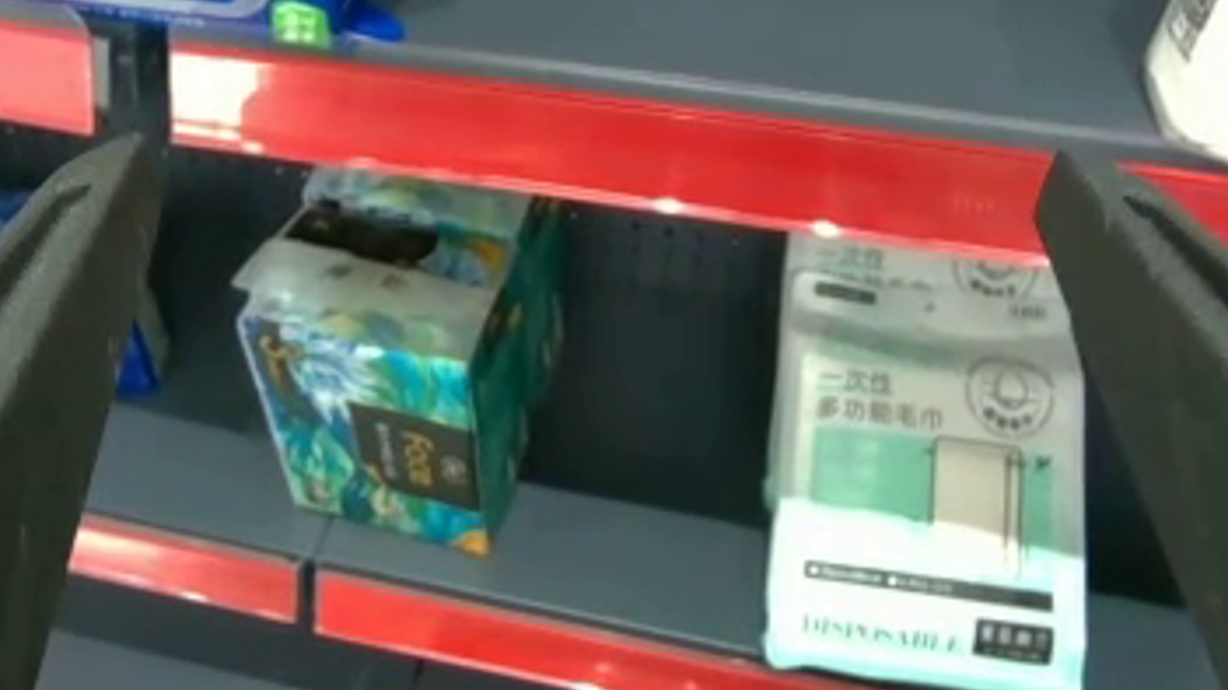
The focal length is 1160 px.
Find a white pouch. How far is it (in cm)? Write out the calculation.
Location: (921, 460)
Opposite edges: (770, 457), (1084, 484)
Span in pixels = sqrt((1084 - 770)**2 + (484 - 457)**2) = 315 px
Physical span ~ 16.7 cm
Distance from the camera = focal length * physical span / span in pixels = 1160 * 16.7 / 315 = 61.5 cm
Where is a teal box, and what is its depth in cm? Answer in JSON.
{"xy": [400, 376], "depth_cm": 56.7}
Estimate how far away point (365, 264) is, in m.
0.588
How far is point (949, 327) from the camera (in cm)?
65.8
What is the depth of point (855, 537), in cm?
62.3
